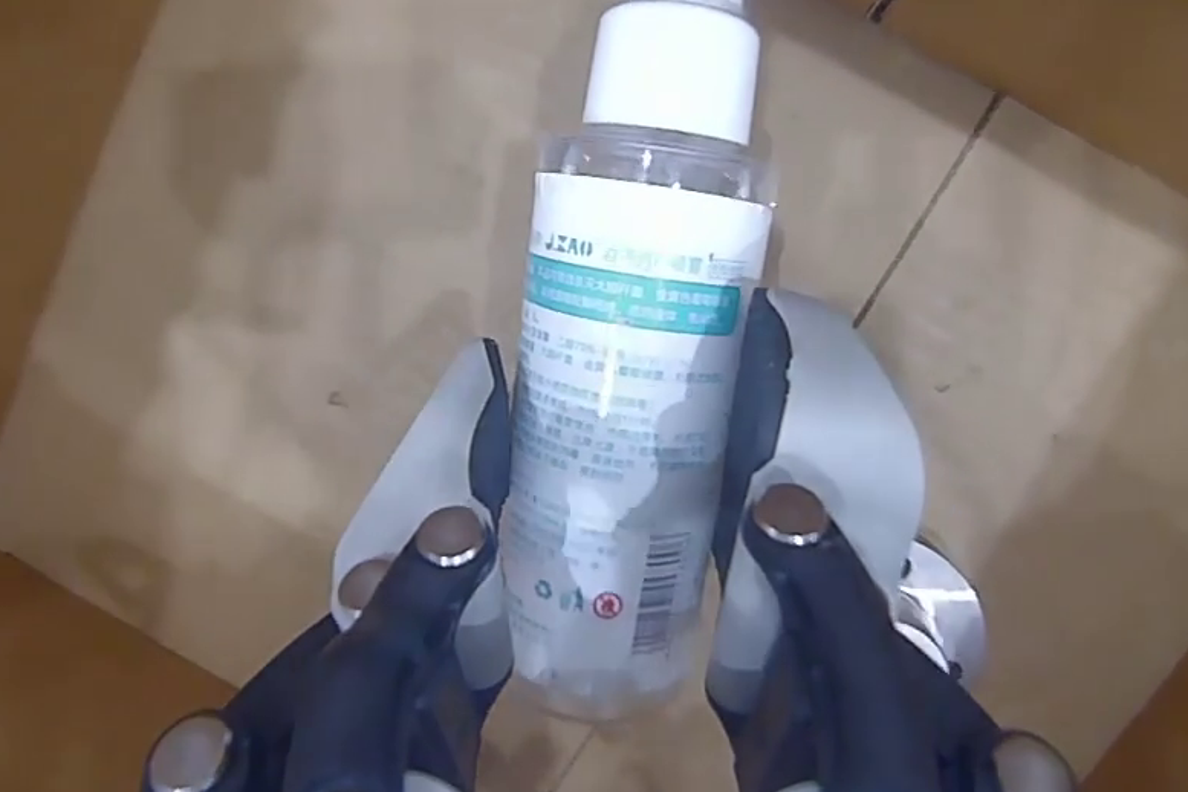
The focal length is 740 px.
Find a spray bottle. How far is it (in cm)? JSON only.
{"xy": [652, 208], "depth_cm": 10.9}
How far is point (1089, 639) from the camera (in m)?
0.17
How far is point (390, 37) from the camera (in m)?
0.16
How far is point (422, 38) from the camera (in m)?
0.16
